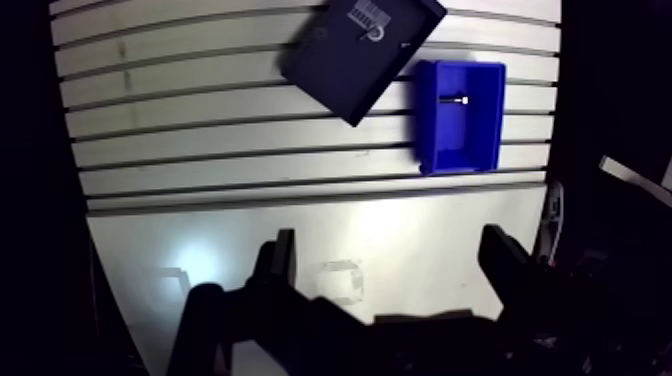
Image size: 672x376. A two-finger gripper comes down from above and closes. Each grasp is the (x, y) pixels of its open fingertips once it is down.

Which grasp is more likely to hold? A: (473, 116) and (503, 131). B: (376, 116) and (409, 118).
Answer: A

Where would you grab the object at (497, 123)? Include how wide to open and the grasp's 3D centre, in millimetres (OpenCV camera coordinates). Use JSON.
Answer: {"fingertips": [[412, 118], [443, 122]], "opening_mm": 46, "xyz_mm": [145, -97, 501]}

